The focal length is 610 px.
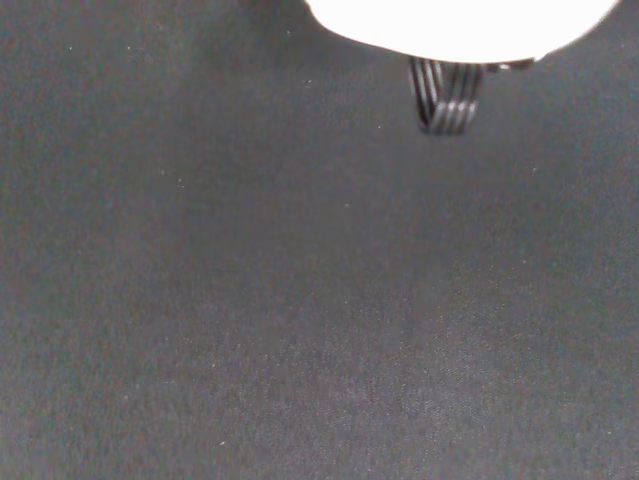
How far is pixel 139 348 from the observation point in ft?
0.820

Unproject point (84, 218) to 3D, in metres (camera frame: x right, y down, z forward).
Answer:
(-0.099, -0.009, 0.256)

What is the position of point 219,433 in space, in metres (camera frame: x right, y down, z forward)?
(-0.041, 0.077, 0.244)

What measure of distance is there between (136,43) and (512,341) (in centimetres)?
19.5

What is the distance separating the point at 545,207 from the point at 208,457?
6.48 inches

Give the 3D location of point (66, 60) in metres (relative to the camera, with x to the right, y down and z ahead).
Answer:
(-0.108, -0.077, 0.261)

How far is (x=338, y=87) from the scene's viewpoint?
0.248 meters

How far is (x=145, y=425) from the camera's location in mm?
247

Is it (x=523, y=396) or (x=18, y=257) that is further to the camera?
(x=18, y=257)

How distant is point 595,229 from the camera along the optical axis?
0.768ft

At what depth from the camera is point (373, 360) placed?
240mm

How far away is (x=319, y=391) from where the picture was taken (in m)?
0.241

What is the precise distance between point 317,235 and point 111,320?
92mm

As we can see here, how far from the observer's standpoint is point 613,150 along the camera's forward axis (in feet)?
0.771

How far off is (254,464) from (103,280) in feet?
0.317

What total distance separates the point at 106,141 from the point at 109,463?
0.432ft

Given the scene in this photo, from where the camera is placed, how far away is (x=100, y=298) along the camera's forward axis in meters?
0.253

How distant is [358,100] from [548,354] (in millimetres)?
123

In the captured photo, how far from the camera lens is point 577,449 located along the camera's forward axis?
229mm
